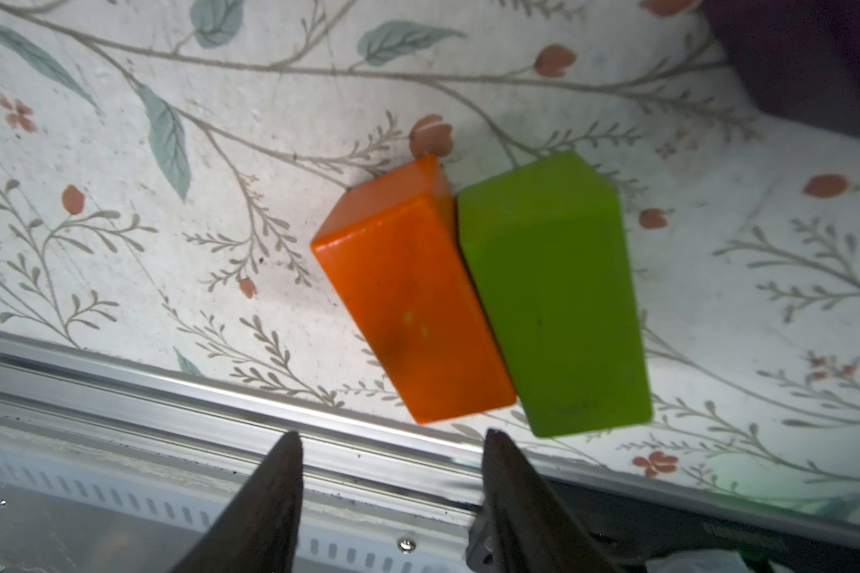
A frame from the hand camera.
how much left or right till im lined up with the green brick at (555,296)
Close to 3.2 cm right.
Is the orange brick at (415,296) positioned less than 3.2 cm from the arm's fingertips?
no
